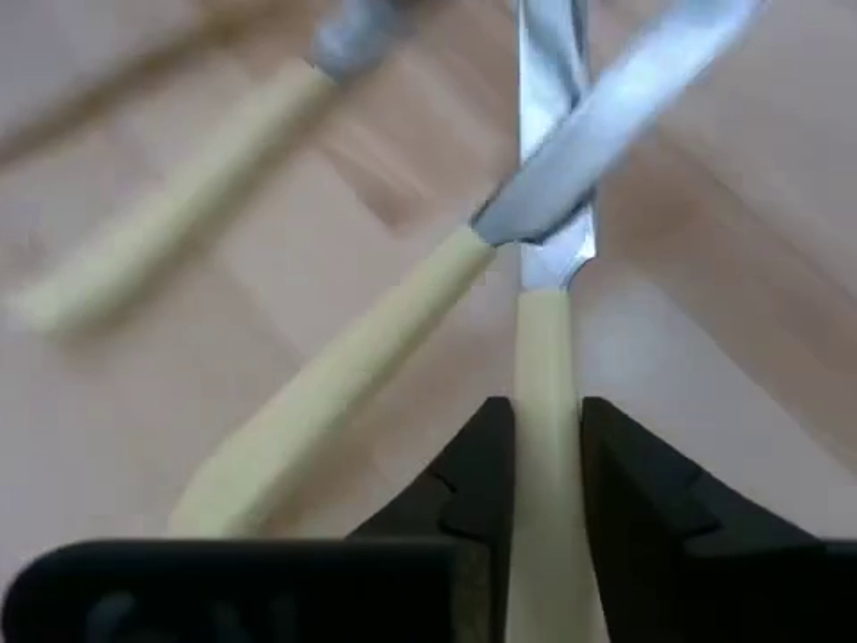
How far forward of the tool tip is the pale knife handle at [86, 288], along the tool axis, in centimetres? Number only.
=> 6.7
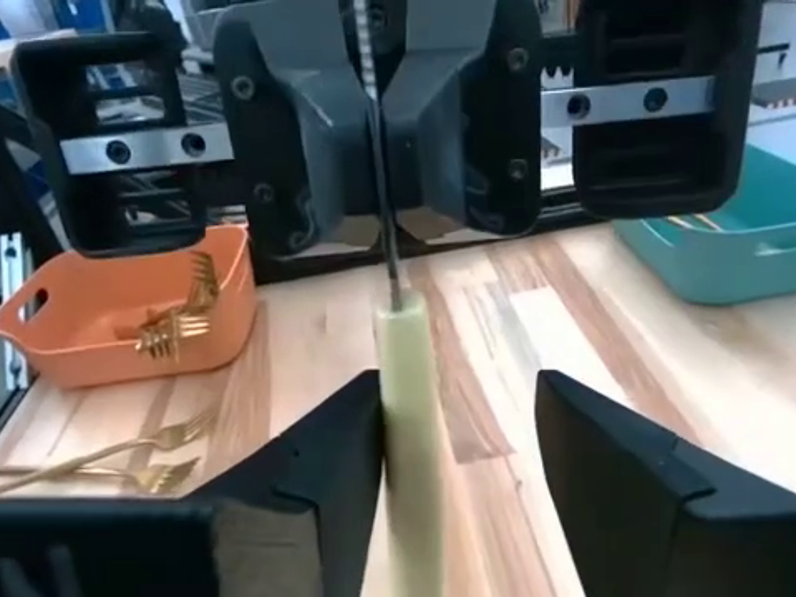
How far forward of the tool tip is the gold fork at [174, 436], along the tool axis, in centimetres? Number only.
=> 25.6
